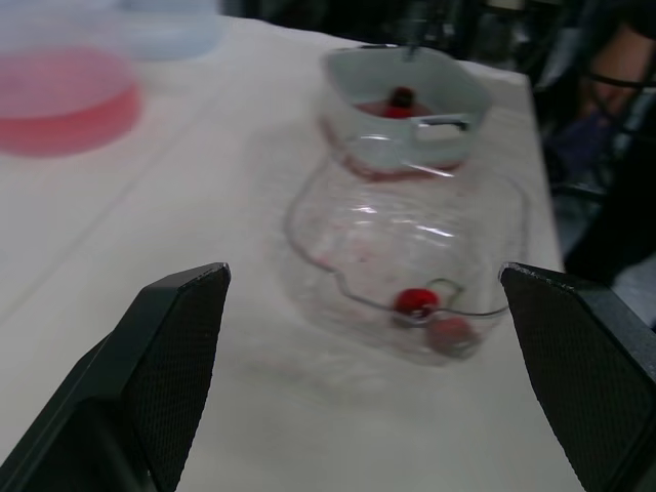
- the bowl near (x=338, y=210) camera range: 370 millimetres
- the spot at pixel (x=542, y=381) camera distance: 81 millimetres
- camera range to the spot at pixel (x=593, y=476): 66 millimetres
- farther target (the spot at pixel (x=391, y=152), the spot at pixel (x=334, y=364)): The spot at pixel (x=391, y=152)
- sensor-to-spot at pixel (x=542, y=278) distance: 84 millimetres
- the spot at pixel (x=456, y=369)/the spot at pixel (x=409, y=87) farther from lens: The spot at pixel (x=409, y=87)
